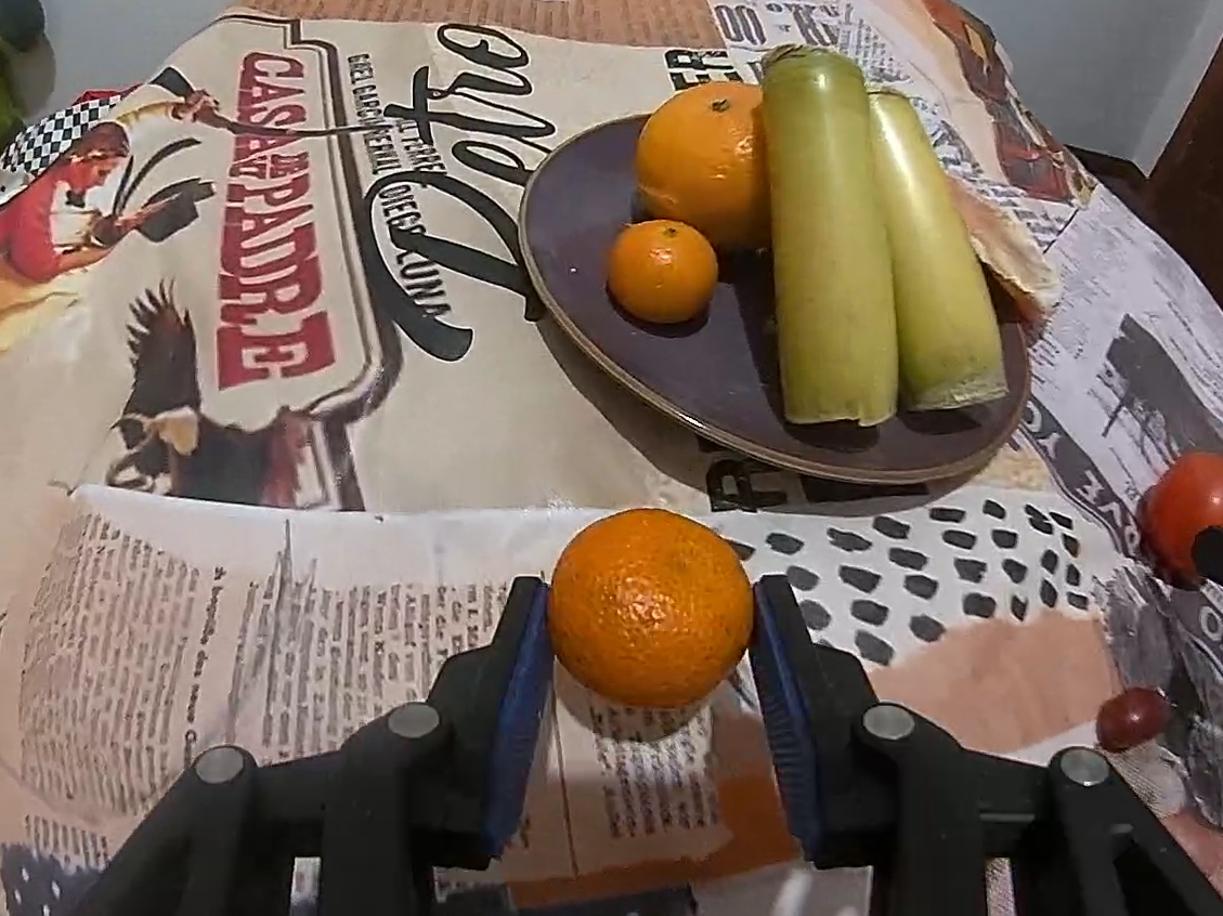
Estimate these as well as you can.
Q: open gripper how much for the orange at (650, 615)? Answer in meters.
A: 0.036 meters
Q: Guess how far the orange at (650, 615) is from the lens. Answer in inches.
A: 4.2 inches
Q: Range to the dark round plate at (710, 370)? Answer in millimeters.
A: 201 millimeters
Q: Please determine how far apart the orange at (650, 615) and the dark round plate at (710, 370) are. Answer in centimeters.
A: 10.7 centimeters
